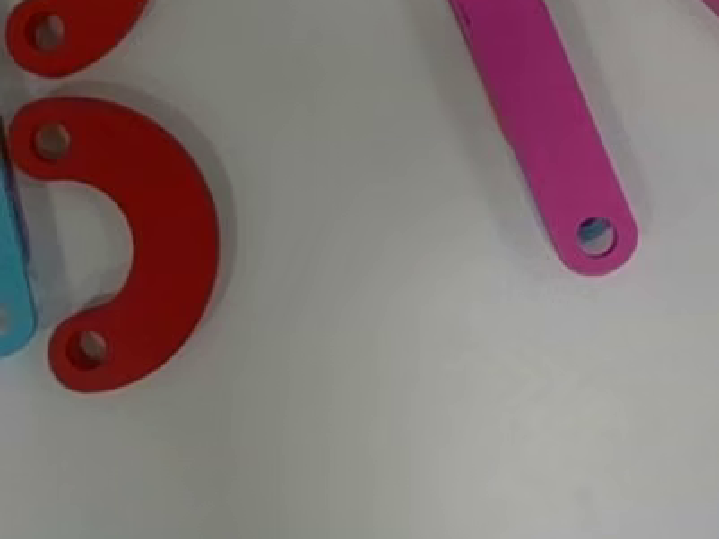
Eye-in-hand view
I'm checking: the surface at column 108, row 185 further than 0.7 m from the camera?
(A) Yes
(B) No
B
Estimate how far the surface at column 95, row 391 lies from the surface at column 538, row 221 in the physical scene.
(A) 0.054 m
(B) 0.114 m
B
Please compute the straight-line distance between the surface at column 411, row 219 and the surface at column 436, row 27.
(A) 0.088 m
(B) 0.047 m
B
Determine the distance from the surface at column 122, row 452 to the surface at column 108, row 185.
(A) 0.044 m
(B) 0.101 m
(C) 0.029 m
(D) 0.066 m
D
